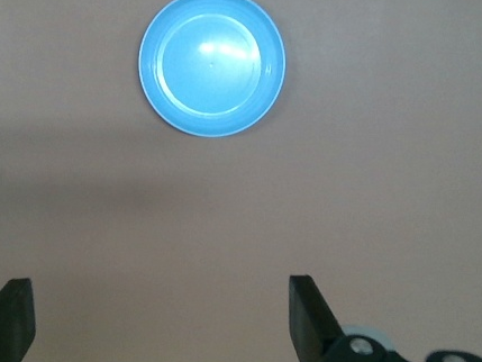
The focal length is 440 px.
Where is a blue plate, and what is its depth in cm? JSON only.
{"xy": [212, 57], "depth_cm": 60.2}
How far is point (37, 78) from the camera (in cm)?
61.9
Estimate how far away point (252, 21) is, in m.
0.59
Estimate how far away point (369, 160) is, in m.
0.61
